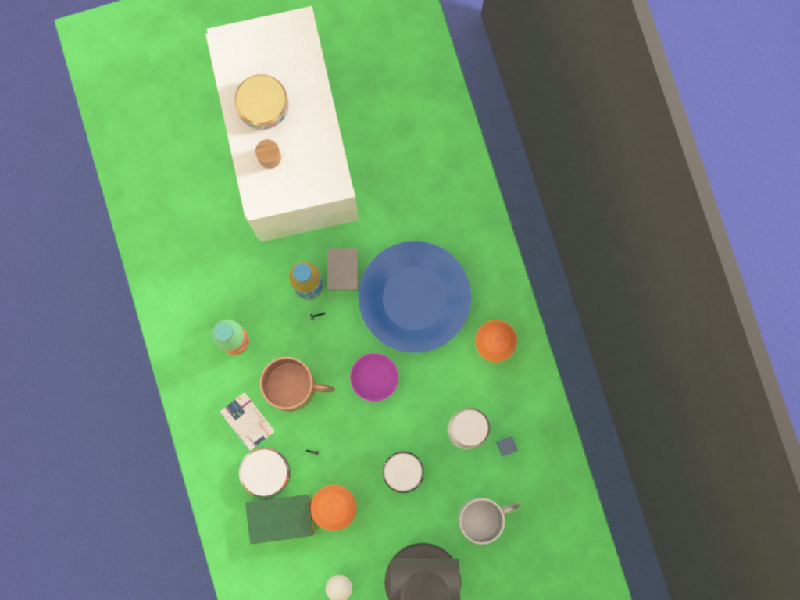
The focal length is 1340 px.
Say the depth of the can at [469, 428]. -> The depth is 2.18 m.
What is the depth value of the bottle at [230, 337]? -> It's 2.17 m away.
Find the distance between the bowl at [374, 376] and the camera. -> I'd estimate 2.31 m.
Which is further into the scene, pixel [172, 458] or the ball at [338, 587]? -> Pixel [172, 458], it's more distant.
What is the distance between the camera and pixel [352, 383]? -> I'd estimate 2.29 m.
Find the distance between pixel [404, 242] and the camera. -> I'd estimate 2.32 m.
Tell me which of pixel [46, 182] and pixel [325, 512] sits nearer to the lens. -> That would be pixel [325, 512].
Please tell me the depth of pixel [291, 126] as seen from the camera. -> About 2.17 m from the camera.
